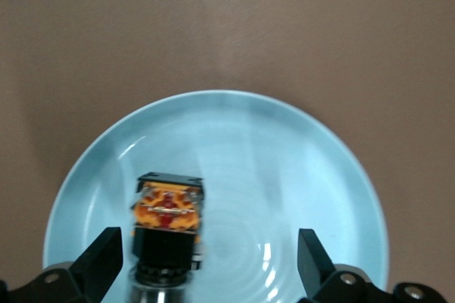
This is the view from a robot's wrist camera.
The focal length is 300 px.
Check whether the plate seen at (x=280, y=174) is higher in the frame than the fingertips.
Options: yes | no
yes
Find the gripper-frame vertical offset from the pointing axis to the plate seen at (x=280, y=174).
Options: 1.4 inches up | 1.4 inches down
1.4 inches up
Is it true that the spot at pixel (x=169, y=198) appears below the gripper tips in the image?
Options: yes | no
no
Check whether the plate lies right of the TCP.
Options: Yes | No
Yes
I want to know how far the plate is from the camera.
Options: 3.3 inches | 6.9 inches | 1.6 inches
6.9 inches
